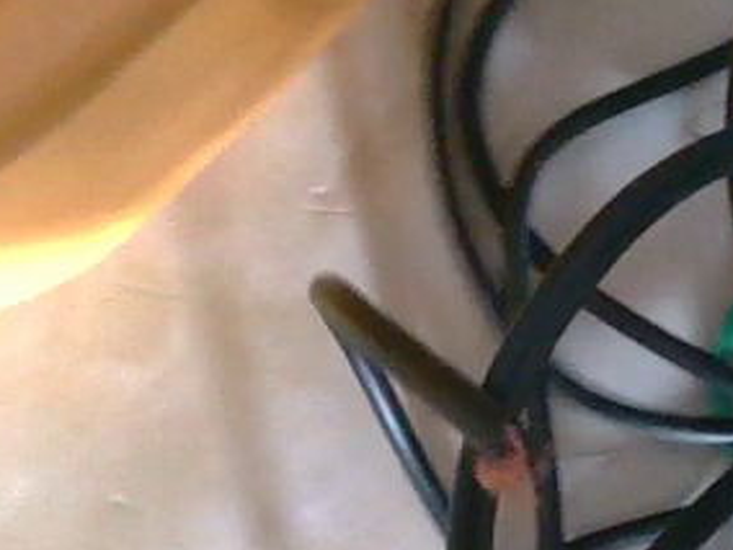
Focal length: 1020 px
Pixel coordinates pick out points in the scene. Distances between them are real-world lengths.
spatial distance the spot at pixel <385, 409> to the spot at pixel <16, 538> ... 5 cm
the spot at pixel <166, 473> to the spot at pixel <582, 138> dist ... 7 cm
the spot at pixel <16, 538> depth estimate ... 12 cm
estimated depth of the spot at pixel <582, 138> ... 13 cm
